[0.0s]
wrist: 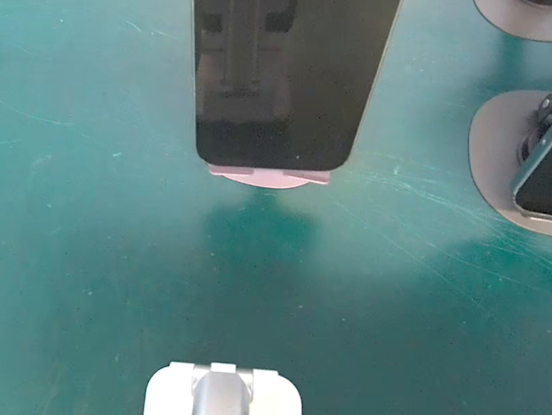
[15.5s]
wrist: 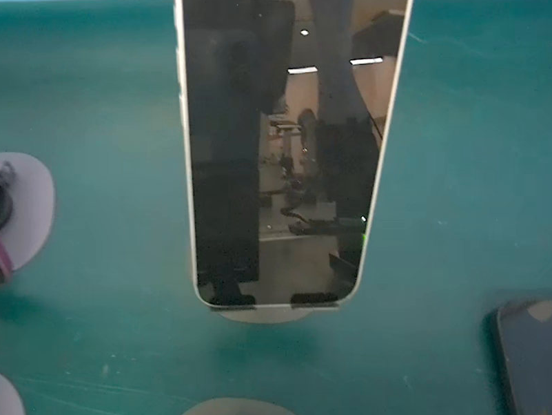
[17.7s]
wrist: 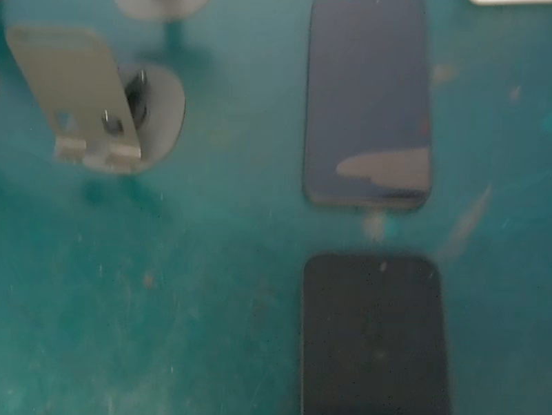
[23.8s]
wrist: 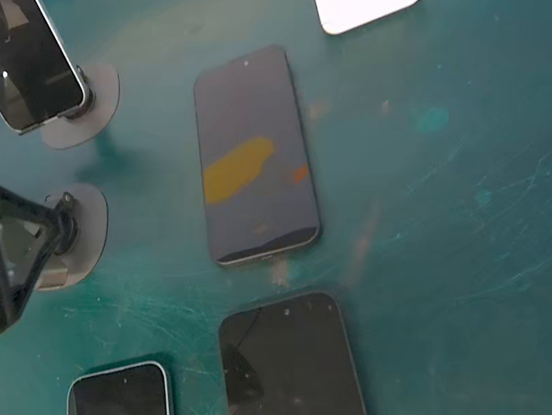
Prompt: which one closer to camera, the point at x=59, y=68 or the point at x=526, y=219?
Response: I'd say the point at x=526, y=219.

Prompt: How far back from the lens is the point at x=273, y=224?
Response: Maybe 29.0 cm.

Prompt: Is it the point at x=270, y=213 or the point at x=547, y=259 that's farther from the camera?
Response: The point at x=270, y=213 is further.

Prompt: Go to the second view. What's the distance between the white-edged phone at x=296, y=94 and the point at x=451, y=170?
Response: The distance is about 16.1 cm.

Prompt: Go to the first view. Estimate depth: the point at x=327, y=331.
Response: Roughly 22.1 cm.

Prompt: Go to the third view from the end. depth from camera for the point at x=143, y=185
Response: Close to 27.6 cm.

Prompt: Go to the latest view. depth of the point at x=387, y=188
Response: Approximately 28.8 cm.

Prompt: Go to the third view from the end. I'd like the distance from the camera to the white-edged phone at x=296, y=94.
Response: Looks like 16.7 cm.

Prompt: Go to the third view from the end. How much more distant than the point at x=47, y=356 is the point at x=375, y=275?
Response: Around 3.9 cm deeper.

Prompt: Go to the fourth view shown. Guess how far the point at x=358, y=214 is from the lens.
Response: It's roughly 28.5 cm from the lens.

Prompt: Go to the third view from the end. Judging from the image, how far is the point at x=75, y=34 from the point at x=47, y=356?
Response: Best guess: 22.6 cm.

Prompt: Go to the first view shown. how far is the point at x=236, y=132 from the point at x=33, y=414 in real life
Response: I'd say 15.0 cm.

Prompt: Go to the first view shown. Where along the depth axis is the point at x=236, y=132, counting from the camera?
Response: Its depth is about 20.8 cm.

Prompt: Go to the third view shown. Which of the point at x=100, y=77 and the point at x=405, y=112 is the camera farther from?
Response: The farther one is the point at x=405, y=112.

